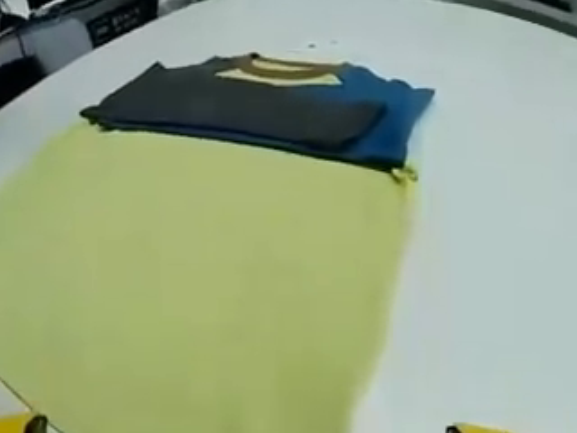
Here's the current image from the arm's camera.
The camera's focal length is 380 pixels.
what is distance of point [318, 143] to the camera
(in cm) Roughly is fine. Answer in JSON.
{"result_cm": 28}
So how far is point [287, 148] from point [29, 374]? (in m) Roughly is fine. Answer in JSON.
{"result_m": 0.23}
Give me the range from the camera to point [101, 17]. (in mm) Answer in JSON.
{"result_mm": 1795}
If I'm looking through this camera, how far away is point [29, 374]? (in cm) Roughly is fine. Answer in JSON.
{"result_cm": 15}
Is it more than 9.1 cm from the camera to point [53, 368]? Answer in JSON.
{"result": true}
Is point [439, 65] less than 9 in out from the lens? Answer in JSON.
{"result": false}
